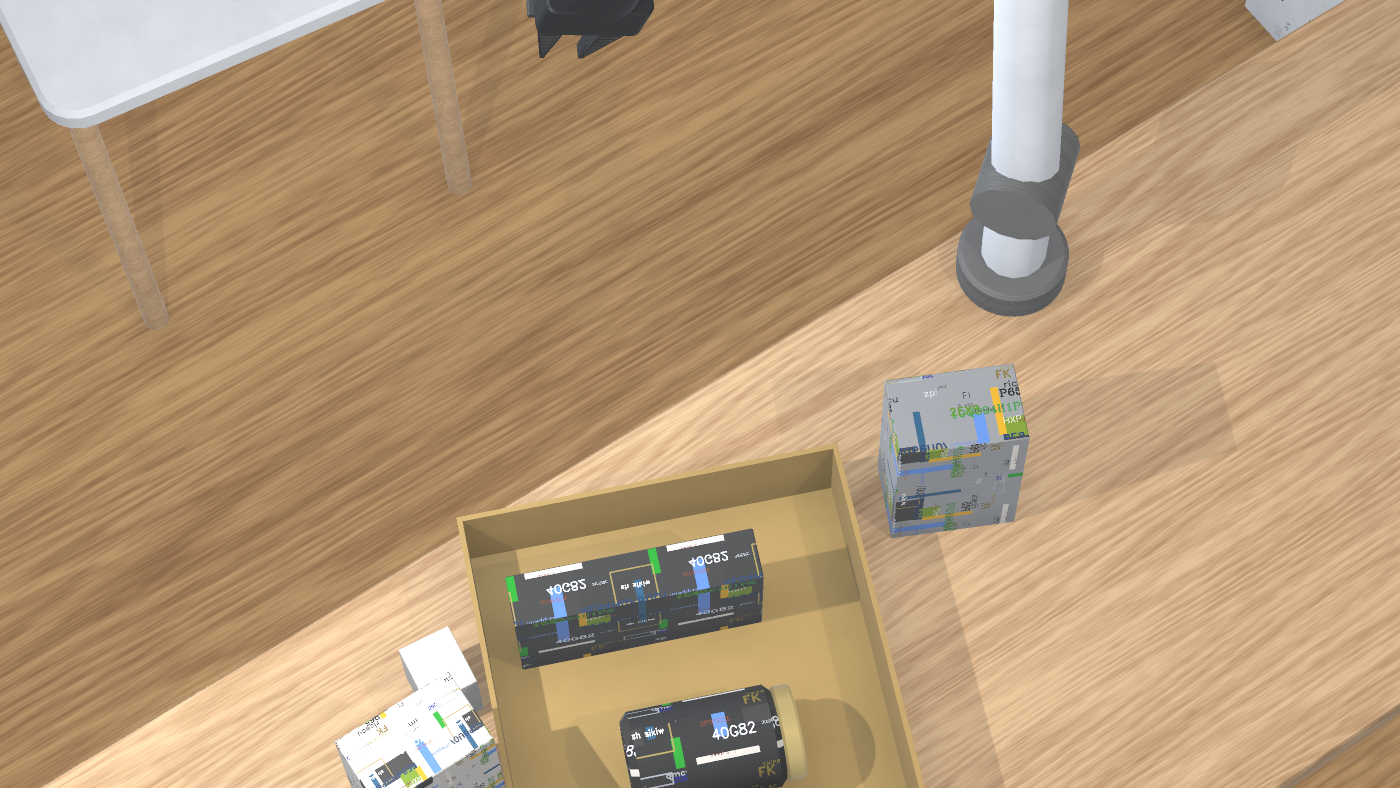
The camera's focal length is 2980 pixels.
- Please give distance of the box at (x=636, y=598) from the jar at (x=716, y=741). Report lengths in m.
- 0.12 meters
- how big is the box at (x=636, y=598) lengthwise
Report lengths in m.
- 0.19 meters
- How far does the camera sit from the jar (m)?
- 2.20 meters
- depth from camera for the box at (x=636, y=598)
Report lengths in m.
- 2.22 meters
